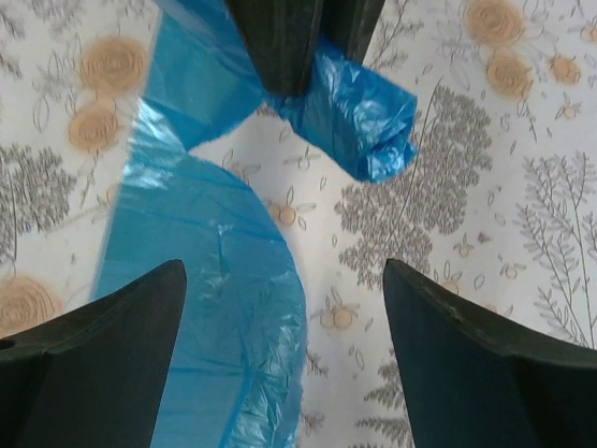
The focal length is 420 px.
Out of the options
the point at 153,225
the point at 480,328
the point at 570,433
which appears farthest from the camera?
the point at 153,225

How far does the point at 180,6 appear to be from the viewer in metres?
0.10

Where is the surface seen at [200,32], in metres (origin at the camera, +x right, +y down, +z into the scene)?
(-0.026, -0.050, 0.109)

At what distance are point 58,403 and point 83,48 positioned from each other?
0.23 meters

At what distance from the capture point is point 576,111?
26.1 centimetres

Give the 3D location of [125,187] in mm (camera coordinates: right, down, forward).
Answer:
(-94, -20, 224)

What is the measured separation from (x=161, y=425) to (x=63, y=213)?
119mm

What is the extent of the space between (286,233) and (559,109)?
0.19m

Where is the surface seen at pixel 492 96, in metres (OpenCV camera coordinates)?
(0.118, -0.078, 0.258)

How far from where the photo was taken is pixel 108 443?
89 millimetres

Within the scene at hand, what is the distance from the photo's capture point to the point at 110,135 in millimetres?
230

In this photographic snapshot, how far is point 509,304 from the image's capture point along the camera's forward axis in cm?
23.0

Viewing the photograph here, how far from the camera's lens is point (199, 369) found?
0.675 ft

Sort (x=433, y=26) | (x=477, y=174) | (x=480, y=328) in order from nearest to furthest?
1. (x=480, y=328)
2. (x=477, y=174)
3. (x=433, y=26)

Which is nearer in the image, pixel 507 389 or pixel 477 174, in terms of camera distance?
pixel 507 389

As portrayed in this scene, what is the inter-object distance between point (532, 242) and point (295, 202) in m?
0.14

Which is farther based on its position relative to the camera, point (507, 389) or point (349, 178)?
point (349, 178)

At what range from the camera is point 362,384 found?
21.3 centimetres

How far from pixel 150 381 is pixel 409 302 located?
77mm

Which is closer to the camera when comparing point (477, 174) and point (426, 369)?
point (426, 369)

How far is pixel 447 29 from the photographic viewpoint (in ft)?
0.87

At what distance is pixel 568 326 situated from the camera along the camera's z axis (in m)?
0.23

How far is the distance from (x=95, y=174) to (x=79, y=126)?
0.03 meters
